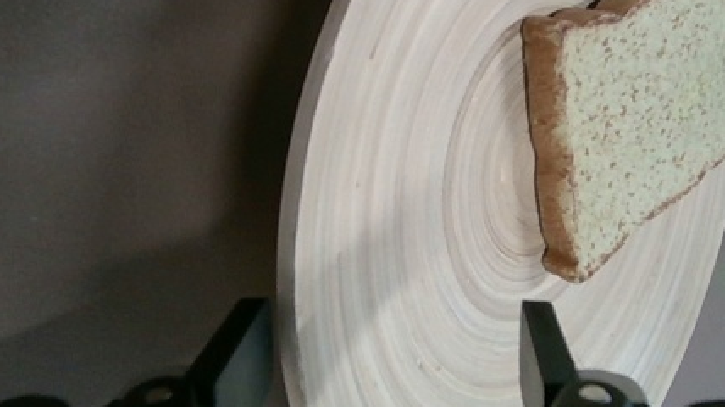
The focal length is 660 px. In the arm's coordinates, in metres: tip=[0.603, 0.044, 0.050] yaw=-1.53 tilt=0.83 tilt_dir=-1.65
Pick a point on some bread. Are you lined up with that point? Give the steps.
Bread: at (636, 78)
Going straight down, the gripper lands at: (343, 329)
Error right in the picture ~ 0.161 m
Error up in the picture ~ 0.051 m
Picture right, in the arm's axes = (cos(yaw), sin(yaw)) = (cos(-1.53), sin(-1.53)) = (0.041, -0.999)
Picture up, in the arm's axes = (-sin(yaw), cos(yaw)) = (0.999, 0.041)
Move = error right * picture right + error up * picture up = 0.161 * (0.041, -0.999) + 0.051 * (0.999, 0.041) = (0.058, -0.159) m
Goal = tip + move = (0.603, 0.044) + (0.058, -0.159) = (0.661, -0.115) m
Distance to move = sqrt(0.058**2 + (-0.159)**2) = 0.169 m
Lined up (within 0.02 m)? 0.169 >= 0.02, so no
